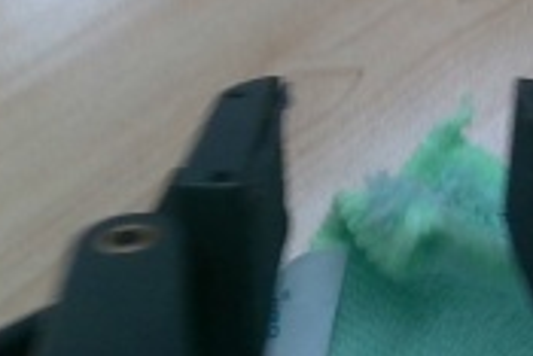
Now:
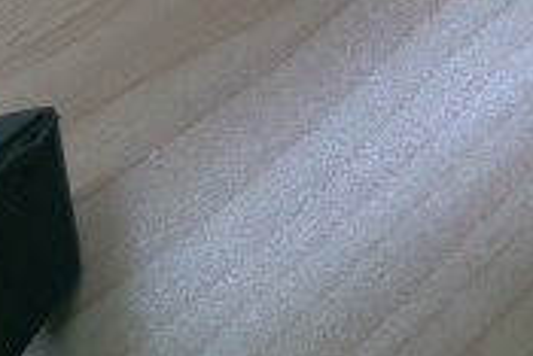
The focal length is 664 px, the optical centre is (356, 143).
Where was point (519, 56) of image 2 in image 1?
out of view
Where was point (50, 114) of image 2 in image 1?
on the gripper
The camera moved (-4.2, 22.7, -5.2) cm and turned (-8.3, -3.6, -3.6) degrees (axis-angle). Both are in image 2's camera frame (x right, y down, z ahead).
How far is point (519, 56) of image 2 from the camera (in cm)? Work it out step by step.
Match in image 1: out of view, so can't triangulate
Depth by eye ~ 11.0 cm
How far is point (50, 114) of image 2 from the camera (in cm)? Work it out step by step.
Match in image 1: it moves with the camera, so can't triangulate
Depth by eye ~ 8.1 cm
